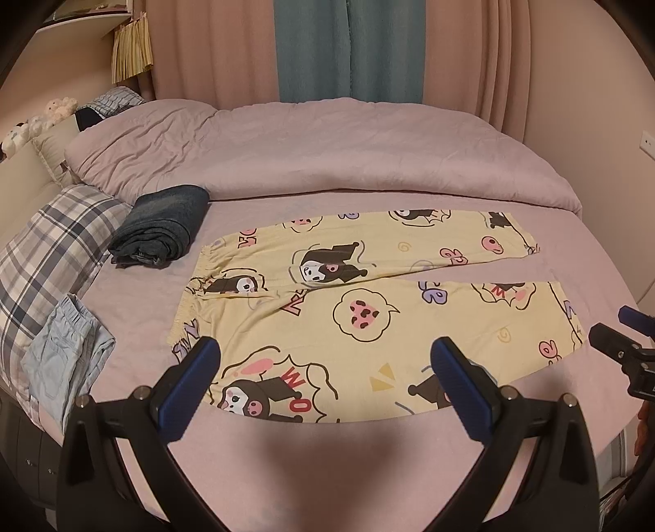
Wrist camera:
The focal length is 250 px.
Question: Could you work out the distance between pixel <477, 318> and pixel <380, 329> in inches? Leave out the unit.
Answer: 6.3

Question: Camera-to-pixel <270, 173> range in inches? Leave out the unit.
Answer: 23.6

Question: How far off is pixel <487, 332> from whoever took this picture in inches? Leave out the unit.
Answer: 12.7

Question: Is pixel <274, 291> farther from the camera than pixel <404, 108>, or is it the other way around?
Answer: pixel <404, 108>

Question: Depth of pixel <380, 329> from the viewer in inches? Leave out the unit.
Answer: 13.7

